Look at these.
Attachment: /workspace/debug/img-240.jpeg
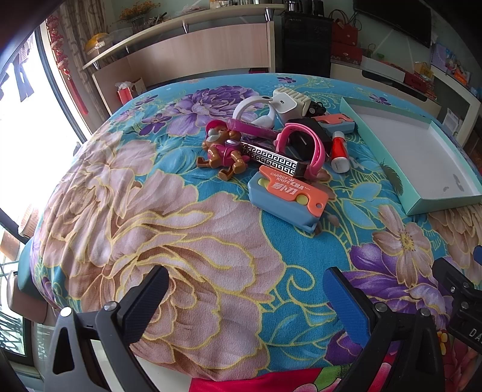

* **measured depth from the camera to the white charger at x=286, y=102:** 20 cm.
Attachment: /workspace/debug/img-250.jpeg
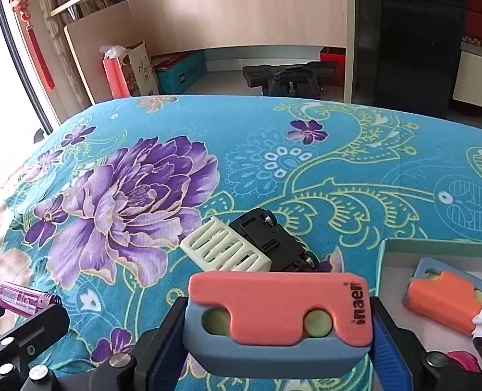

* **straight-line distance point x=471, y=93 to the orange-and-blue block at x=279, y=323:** 131 cm.
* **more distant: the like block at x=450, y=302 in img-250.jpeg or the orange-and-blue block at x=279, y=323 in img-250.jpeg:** The like block.
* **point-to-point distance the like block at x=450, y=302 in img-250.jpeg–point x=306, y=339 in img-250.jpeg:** 11 cm.
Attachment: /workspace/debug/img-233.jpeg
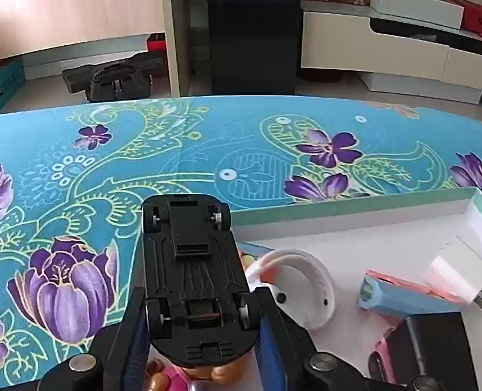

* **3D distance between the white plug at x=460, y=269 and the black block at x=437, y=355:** 9 cm.
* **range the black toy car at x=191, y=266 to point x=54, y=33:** 153 cm.
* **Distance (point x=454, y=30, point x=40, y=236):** 160 cm.
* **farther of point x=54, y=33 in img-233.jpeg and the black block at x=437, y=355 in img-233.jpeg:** Point x=54, y=33 in img-233.jpeg.
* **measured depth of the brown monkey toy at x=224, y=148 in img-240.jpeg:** 18 cm.
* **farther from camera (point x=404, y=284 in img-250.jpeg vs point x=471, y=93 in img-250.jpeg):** Point x=471, y=93 in img-250.jpeg.
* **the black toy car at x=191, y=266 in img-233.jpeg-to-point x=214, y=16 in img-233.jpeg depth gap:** 99 cm.
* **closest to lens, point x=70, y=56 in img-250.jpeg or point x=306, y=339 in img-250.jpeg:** Point x=306, y=339 in img-250.jpeg.
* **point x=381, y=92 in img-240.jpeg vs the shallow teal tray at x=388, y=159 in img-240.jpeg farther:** Point x=381, y=92 in img-240.jpeg.
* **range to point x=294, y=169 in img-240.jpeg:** 16 cm.
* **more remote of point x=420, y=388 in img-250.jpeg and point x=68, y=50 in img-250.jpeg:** Point x=68, y=50 in img-250.jpeg.
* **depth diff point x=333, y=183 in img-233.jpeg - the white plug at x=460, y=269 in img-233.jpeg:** 10 cm.
